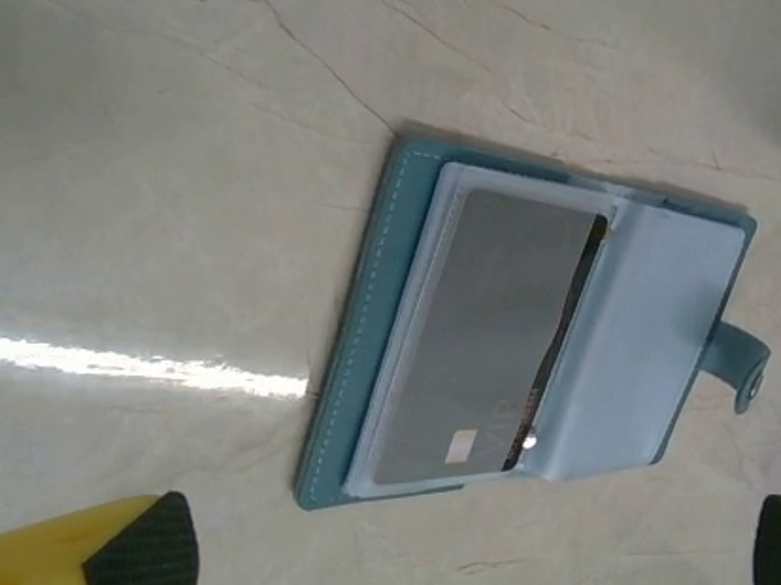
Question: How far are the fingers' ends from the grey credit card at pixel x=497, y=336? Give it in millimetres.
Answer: Close to 117 millimetres.

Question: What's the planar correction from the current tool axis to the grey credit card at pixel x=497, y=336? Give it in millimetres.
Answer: It's 8 millimetres right and 40 millimetres down in the gripper's frame.

